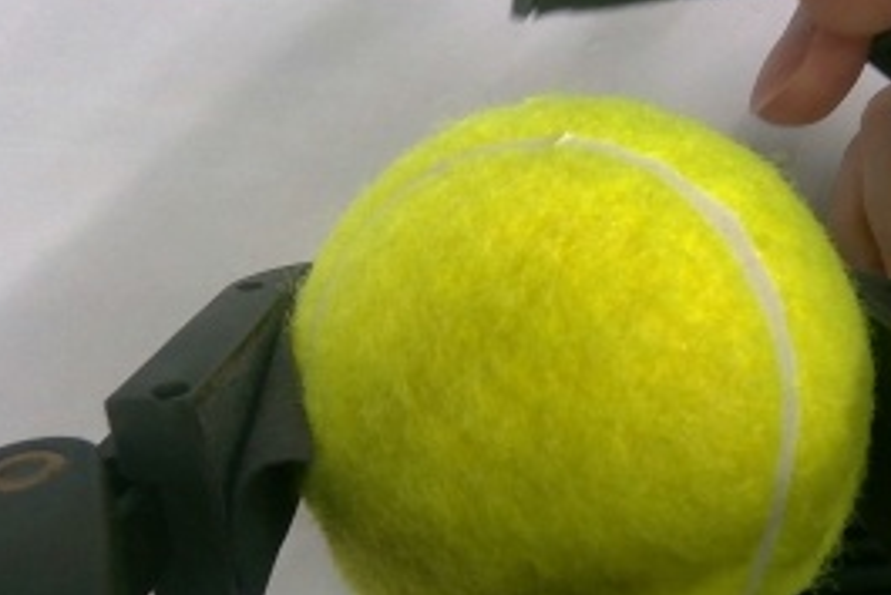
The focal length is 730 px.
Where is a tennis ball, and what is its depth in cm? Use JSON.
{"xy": [583, 361], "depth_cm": 5.8}
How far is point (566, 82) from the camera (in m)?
0.17
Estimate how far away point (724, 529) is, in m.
0.06
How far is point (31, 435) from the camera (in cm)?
13.8
